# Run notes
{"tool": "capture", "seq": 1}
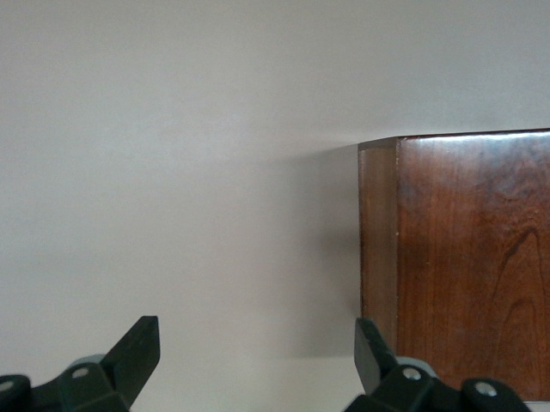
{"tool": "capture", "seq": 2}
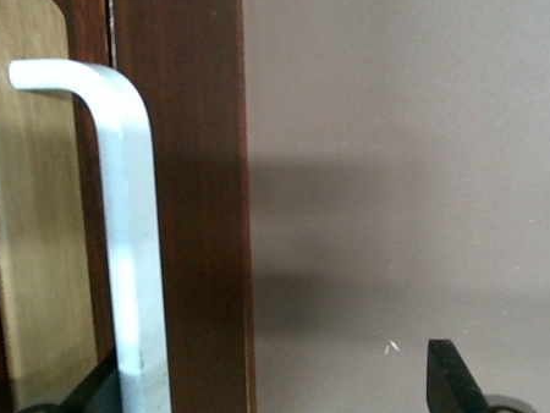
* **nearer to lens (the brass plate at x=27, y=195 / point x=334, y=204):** brass plate at x=27, y=195
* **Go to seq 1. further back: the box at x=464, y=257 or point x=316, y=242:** point x=316, y=242
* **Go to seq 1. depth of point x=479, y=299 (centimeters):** 40.4
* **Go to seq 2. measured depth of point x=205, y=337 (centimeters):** 23.6
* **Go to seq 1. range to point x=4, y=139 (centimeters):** 59.9
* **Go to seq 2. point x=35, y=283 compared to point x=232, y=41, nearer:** point x=35, y=283
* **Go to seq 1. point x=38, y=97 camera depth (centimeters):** 58.6
